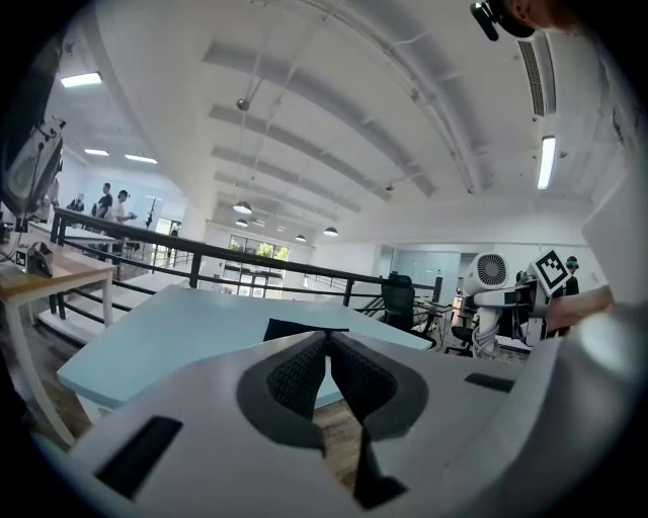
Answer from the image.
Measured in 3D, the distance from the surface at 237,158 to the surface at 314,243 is 15.2 feet.
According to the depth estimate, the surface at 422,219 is 13.6 feet from the camera.
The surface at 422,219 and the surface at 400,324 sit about 12.3 feet from each other.
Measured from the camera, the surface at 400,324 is 5.6 feet away.
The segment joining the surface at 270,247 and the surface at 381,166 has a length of 17.1 feet.
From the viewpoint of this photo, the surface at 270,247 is 21.1 feet away.
